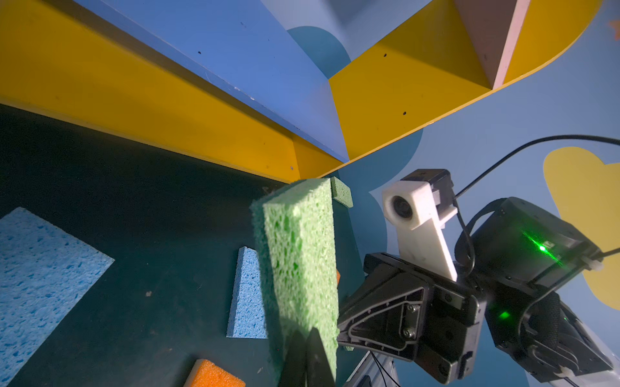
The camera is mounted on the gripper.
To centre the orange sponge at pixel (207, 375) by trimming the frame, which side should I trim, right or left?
right
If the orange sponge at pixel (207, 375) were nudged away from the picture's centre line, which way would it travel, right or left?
left
